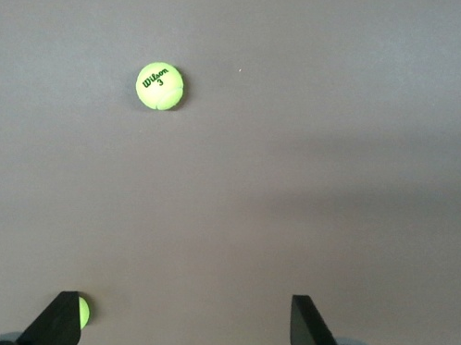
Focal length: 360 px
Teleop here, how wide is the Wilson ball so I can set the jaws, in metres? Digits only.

0.069

